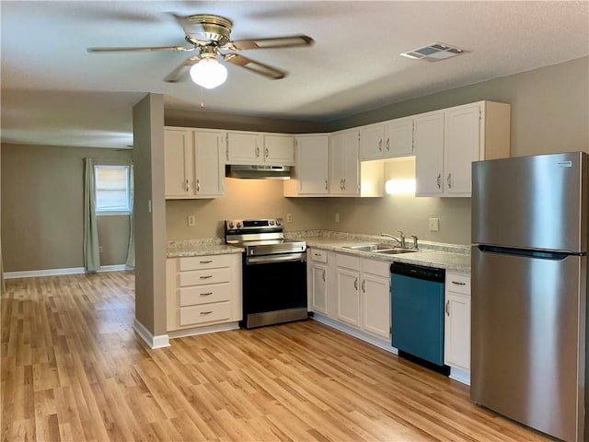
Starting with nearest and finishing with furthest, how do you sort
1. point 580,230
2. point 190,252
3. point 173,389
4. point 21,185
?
point 580,230, point 173,389, point 190,252, point 21,185

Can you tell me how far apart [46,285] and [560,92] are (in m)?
7.52

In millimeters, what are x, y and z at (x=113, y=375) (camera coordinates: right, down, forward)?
(-1459, 1244, 3744)

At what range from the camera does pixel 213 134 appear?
4.96 m

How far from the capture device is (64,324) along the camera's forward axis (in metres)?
5.28

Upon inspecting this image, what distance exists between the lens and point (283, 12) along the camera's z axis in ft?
7.76

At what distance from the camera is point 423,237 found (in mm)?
4543

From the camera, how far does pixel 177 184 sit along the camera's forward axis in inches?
189

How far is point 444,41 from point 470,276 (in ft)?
5.20

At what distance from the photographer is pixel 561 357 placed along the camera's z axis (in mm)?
2641

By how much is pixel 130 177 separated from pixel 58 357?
559cm

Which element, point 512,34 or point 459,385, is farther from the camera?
point 459,385

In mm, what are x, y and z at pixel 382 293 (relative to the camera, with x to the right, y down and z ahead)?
(794, 653, 4191)

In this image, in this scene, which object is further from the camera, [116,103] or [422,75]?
[116,103]

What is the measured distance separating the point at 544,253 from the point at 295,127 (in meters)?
3.78

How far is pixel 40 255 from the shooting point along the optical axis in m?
8.44

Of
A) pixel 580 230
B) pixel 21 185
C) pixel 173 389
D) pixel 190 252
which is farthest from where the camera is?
pixel 21 185

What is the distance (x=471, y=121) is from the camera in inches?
144

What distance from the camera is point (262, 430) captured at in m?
2.84

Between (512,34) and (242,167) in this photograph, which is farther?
(242,167)

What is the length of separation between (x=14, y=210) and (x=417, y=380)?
7612 millimetres

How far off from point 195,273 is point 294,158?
179cm

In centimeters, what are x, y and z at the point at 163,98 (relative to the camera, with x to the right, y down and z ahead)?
(-124, -116, 440)
